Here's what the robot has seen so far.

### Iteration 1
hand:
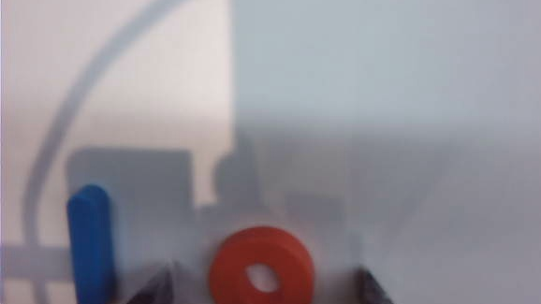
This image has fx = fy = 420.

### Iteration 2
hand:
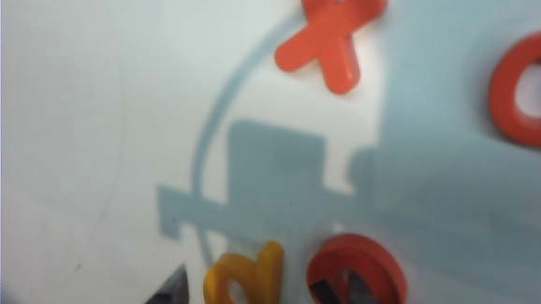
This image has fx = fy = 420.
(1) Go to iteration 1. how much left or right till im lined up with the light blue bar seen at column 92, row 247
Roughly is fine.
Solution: The side offset from the fingertips to the light blue bar seen at column 92, row 247 works out to 41mm to the left.
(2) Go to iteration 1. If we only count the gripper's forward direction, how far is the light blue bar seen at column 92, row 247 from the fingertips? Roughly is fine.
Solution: For the fingertips to be even with the light blue bar seen at column 92, row 247, the arm must advance 6mm.
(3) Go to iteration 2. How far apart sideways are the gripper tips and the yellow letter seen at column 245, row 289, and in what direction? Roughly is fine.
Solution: To line the gripper up with the yellow letter seen at column 245, row 289, it needs to move 8mm to the left.
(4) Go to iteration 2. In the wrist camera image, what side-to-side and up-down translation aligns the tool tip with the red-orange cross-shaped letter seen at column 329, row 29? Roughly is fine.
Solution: Lining up the fingers on the red-orange cross-shaped letter seen at column 329, row 29 means moving them 14mm to the right and 50mm up.
